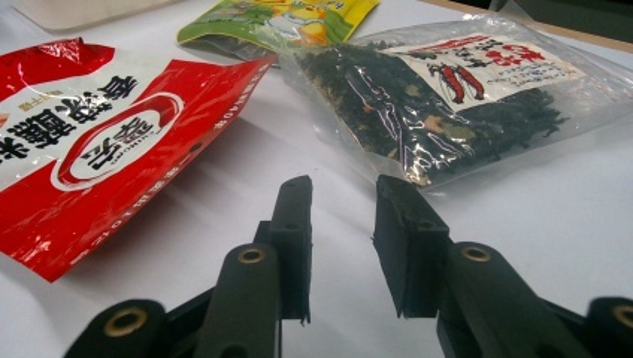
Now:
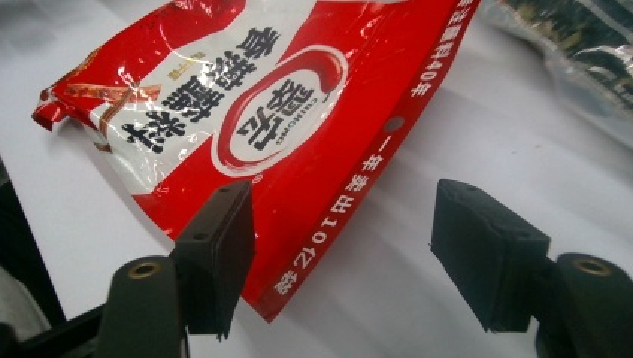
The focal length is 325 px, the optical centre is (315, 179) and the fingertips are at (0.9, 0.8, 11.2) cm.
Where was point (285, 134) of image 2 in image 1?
[120, 157]
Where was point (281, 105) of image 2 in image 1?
[125, 136]
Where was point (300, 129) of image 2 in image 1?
[133, 153]
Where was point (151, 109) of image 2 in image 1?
out of view
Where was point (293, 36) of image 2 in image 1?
[148, 84]
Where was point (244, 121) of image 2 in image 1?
[89, 148]
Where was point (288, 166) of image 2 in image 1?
[115, 180]
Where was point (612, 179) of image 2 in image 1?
[354, 190]
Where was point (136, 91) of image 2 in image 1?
out of view
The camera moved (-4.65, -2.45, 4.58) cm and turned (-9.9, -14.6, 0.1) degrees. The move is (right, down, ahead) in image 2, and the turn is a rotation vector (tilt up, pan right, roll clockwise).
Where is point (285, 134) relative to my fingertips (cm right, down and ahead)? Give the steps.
In image 1: (120, 157)
Lens distortion: small
With the camera's turn undone = (120, 157) rotated by (9.9, 14.6, -0.1) degrees = (216, 105)
Parallax in x = 216 - 285 = -69 px
Pixels from centre = 216 - 315 = -99 px
Depth = (focal length · move right - pixels from centre · move ahead) / parallax = (325 · (-4.65) - (-99) · 4.58) / (-69) = (-1511.25 - (-453.42)) / (-69) = -1057.83 / (-69) = 15.3 cm
Right of the camera = (x - centre x) · depth / focal length = (285 - 315) · 15.3 / 325 = -1.4 cm
Down from the camera = (y - centre y) · depth / focal length = (134 - 179) · 15.3 / 325 = -2.1 cm
From the fingertips = (right, down, depth) - fingertips = (-1.4, -2.1, 15.3) - (0.9, 0.8, 11.2) = (-2.3, -2.9, 4.1) cm
Between the fingers? no
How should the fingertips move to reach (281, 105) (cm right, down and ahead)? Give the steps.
In image 1: (125, 136)
Lens distortion: small
With the camera's turn undone = (125, 136) rotated by (9.9, 14.6, -0.1) degrees = (219, 85)
Parallax in x = 219 - 281 = -62 px
Pixels from centre = 219 - 315 = -96 px
Depth = (focal length · move right - pixels from centre · move ahead) / parallax = (325 · (-4.65) - (-96) · 4.58) / (-62) = (-1511.25 - (-439.68)) / (-62) = -1071.57 / (-62) = 17.3 cm
Right of the camera = (x - centre x) · depth / focal length = (281 - 315) · 17.3 / 325 = -1.8 cm
Down from the camera = (y - centre y) · depth / focal length = (105 - 179) · 17.3 / 325 = -3.9 cm
From the fingertips = (right, down, depth) - fingertips = (-1.8, -3.9, 17.3) - (0.9, 0.8, 11.2) = (-2.7, -4.7, 6.1) cm
Between the fingers? no
